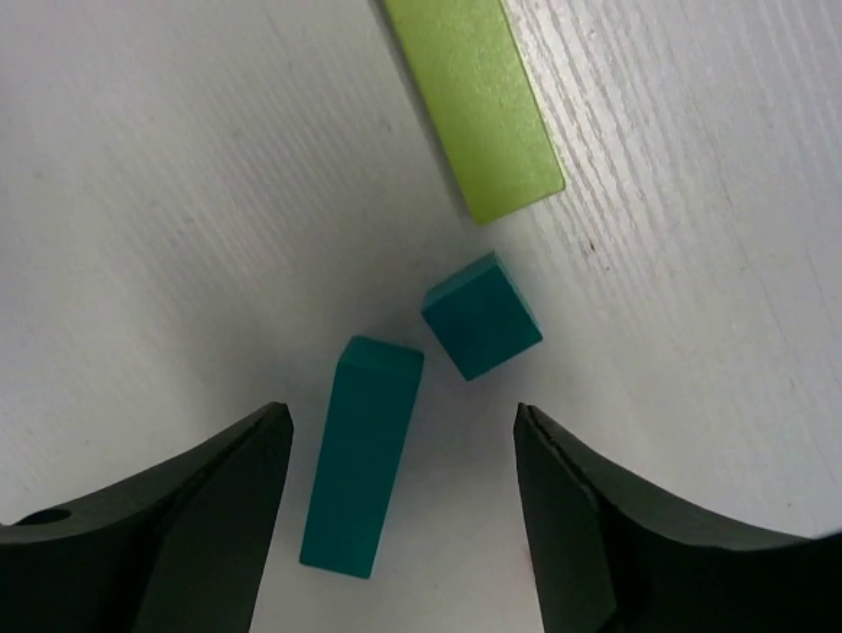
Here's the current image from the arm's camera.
the lime bar seen at <459, 44> lateral side ... Right.
depth reading for the teal bar seen at <378, 375> ... 164 millimeters.
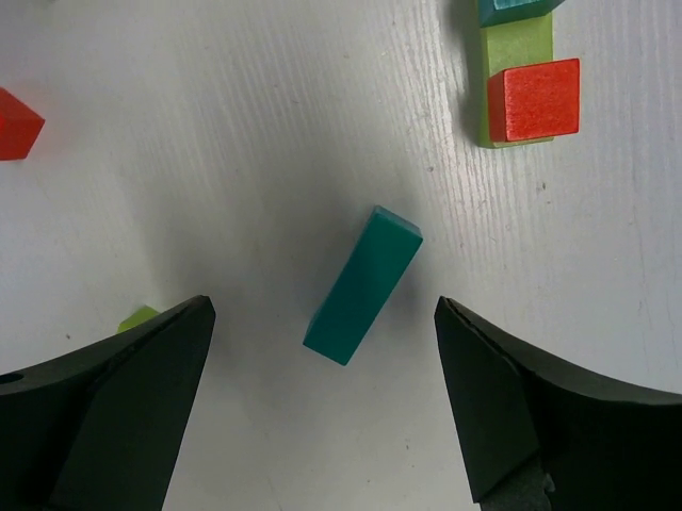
the teal bar seen at <389, 242> lateral side ... Right.
depth reading for the lime-green bottom block seen at <519, 43> ... 157 millimeters.
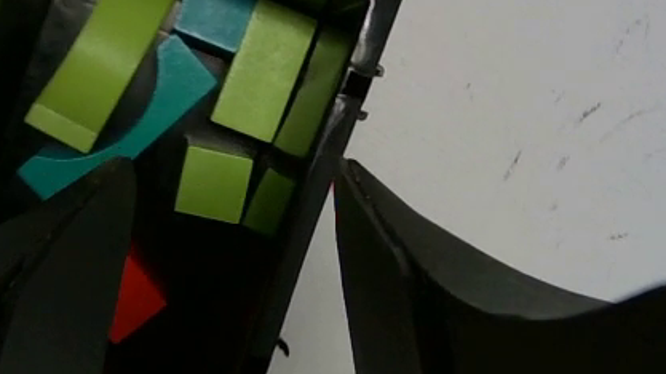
the lime bar seen at <72, 111> lateral side ... Left.
depth reading for the lime bar seen at <72, 111> ... 223 millimeters.
